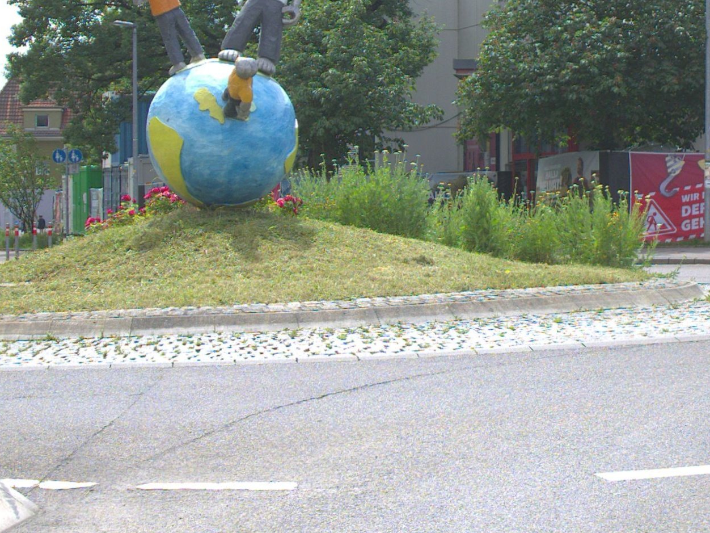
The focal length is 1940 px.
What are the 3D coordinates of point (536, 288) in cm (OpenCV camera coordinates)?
(187, 22, 2000)

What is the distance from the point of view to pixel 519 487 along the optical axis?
9.64 m

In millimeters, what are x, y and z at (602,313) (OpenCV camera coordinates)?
(2457, 461, 19265)

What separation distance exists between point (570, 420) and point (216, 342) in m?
5.67

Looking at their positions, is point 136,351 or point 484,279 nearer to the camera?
point 136,351

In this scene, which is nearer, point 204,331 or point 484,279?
point 204,331

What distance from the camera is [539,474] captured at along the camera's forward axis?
33.4 ft

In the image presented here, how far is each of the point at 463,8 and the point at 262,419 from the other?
59.8 metres

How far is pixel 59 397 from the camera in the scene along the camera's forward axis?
13648mm

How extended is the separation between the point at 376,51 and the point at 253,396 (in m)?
34.6

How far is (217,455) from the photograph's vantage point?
10.9m

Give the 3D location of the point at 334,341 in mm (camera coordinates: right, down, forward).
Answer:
(-181, 653, 16908)

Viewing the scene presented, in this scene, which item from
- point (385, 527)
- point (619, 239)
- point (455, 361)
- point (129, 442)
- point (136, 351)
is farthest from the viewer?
point (619, 239)

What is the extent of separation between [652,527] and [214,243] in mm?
13698

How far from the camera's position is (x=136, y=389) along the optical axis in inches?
552

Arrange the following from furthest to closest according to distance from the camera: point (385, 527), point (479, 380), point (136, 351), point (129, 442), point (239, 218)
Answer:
point (239, 218), point (136, 351), point (479, 380), point (129, 442), point (385, 527)

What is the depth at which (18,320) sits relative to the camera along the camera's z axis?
18.6 meters

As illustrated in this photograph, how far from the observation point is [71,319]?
60.0ft

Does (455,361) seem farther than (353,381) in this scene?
Yes

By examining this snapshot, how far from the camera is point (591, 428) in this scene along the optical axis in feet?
38.5

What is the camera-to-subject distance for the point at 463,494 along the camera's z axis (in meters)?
9.49

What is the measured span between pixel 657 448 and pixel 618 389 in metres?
2.69

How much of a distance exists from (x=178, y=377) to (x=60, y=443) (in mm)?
3444
